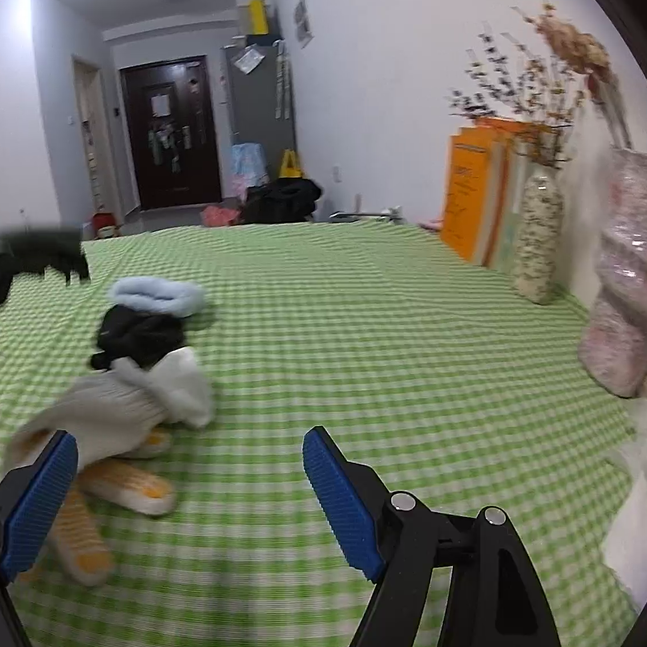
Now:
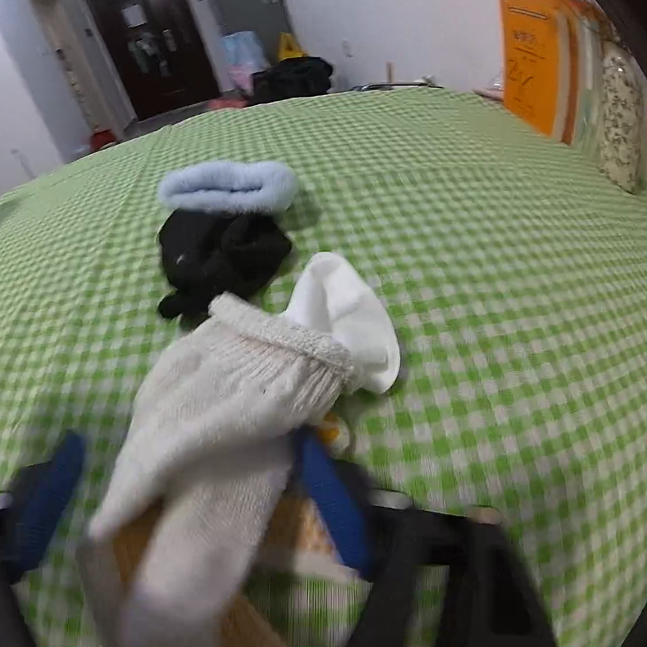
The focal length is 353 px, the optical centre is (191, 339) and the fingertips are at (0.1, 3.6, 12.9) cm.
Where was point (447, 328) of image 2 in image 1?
[265, 397]
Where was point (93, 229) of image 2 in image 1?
[67, 305]
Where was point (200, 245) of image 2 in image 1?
[119, 328]
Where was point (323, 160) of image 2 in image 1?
[240, 282]
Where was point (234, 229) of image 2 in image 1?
[148, 322]
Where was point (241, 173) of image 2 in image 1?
[163, 287]
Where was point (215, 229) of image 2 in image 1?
[133, 320]
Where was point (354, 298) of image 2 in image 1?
[189, 374]
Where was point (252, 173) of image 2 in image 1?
[170, 288]
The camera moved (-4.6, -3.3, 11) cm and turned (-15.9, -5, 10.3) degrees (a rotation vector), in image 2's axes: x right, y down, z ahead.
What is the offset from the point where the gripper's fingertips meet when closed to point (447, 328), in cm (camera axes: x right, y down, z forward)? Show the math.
In image 1: (265, 397)
Lens distortion: too large to triangulate
Estimated depth ≈ 13.5 cm
Right of the camera ≈ 12.2 cm
Down from the camera ≈ -0.5 cm
Offset = (right, down, depth) − fingertips = (12.2, -0.5, 13.5) − (0.1, 3.6, 12.9) = (12.1, -4.1, 0.6) cm
Is that point where the fingertips would close? no
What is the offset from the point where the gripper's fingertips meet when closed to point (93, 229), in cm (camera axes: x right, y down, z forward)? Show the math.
In image 1: (67, 305)
Lens distortion: too large to triangulate
Estimated depth ≈ 30.8 cm
Right of the camera ≈ -9.0 cm
Down from the camera ≈ -10.2 cm
Offset = (right, down, depth) − fingertips = (-9.0, -10.2, 30.8) − (0.1, 3.6, 12.9) = (-9.1, -13.8, 17.9) cm
Is that point where the fingertips would close? no
